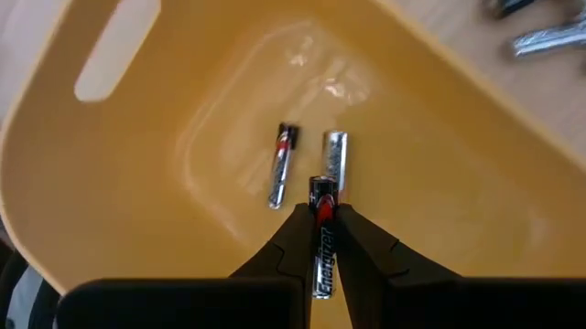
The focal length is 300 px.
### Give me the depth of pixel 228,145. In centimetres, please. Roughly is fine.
16 cm

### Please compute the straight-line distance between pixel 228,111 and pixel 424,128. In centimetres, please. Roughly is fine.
10 cm

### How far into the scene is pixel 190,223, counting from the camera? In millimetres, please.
163 mm

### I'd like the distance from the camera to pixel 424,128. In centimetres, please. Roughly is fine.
14 cm

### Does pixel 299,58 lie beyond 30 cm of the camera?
No

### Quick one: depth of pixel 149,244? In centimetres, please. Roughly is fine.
14 cm

